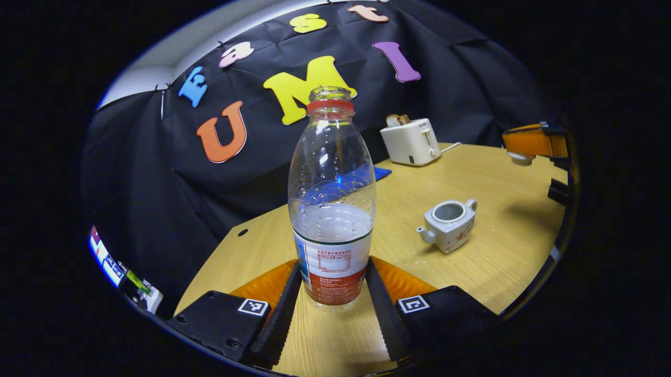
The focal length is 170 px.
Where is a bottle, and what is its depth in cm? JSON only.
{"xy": [332, 174], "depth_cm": 9.5}
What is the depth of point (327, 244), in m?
0.10
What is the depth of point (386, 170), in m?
0.54
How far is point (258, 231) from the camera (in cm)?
50.1
